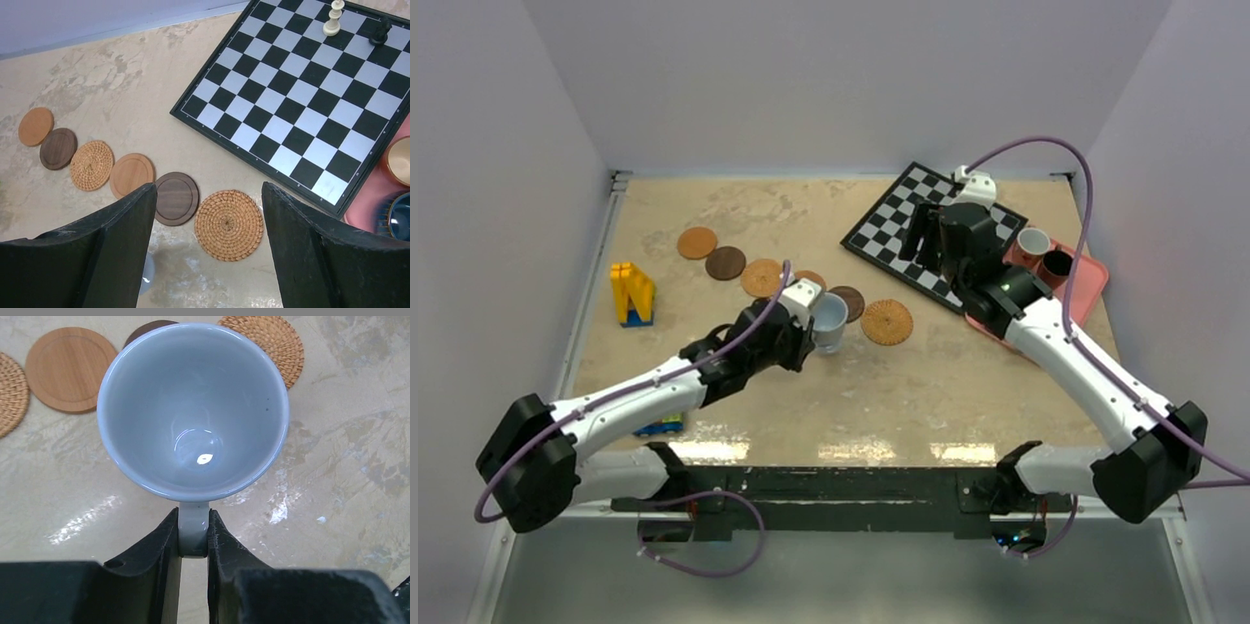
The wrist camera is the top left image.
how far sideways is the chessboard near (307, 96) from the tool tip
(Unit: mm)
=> Looks like 152 millimeters to the right.
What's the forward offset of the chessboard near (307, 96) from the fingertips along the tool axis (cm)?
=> I'd say 23.9 centimeters.
